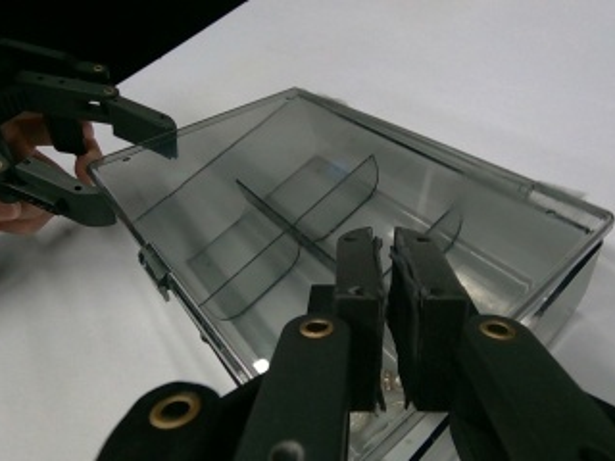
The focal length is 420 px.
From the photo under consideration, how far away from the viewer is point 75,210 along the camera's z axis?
0.665 feet

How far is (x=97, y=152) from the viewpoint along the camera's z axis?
0.28m

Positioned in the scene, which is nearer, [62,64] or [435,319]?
[435,319]

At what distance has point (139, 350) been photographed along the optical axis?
0.780ft

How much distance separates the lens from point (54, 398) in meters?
0.24

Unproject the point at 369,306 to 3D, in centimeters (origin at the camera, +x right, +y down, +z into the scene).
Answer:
(1.1, 1.3, 7.0)

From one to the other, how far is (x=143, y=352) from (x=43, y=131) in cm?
16.1

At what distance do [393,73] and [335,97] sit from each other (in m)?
0.05

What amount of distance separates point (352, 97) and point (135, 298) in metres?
0.20

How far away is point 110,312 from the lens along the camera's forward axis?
0.27 meters

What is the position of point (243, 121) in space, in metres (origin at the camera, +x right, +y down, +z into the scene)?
(-0.036, -0.061, 0.239)

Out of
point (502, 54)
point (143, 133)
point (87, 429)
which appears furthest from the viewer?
point (502, 54)

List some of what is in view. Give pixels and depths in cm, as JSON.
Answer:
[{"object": "lid", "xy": [318, 183], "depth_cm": 25.6}]

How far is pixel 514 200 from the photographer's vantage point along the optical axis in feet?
0.51

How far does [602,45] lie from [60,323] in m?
0.39

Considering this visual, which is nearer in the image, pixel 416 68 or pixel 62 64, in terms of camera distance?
pixel 62 64

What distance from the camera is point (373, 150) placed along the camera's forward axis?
22.2cm

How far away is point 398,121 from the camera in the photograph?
27.7cm
